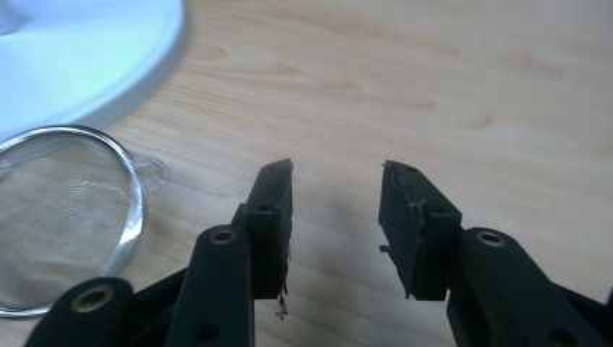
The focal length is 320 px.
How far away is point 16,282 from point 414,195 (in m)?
0.154

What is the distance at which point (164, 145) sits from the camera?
16.5 cm

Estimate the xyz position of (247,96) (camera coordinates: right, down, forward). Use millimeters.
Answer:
(-34, -46, 186)

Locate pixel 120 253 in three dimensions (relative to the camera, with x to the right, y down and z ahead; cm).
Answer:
(-7.9, 3.5, 13.4)

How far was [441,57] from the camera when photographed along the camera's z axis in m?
0.215

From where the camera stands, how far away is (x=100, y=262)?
0.431 ft

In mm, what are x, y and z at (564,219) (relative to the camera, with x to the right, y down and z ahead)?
(126, 22, 152)

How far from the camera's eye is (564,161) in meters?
0.172

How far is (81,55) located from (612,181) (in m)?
0.305

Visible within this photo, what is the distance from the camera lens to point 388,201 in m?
0.098

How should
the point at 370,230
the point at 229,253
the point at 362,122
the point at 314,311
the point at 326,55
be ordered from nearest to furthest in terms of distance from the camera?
the point at 229,253
the point at 314,311
the point at 370,230
the point at 362,122
the point at 326,55

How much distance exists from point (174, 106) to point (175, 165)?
0.133ft

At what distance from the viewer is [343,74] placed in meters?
0.200

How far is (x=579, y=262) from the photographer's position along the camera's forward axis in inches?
5.55

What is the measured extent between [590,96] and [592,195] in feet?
0.266

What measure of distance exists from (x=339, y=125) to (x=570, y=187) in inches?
4.92

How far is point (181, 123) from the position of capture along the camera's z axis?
0.173 meters

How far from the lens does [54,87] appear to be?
0.170 meters

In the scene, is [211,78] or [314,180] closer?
[314,180]

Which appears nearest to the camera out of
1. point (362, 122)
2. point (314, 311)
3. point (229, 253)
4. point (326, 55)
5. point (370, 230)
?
point (229, 253)

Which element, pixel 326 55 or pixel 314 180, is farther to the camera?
pixel 326 55

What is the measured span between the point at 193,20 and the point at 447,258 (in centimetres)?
22.7

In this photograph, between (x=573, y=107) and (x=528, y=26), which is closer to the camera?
(x=573, y=107)
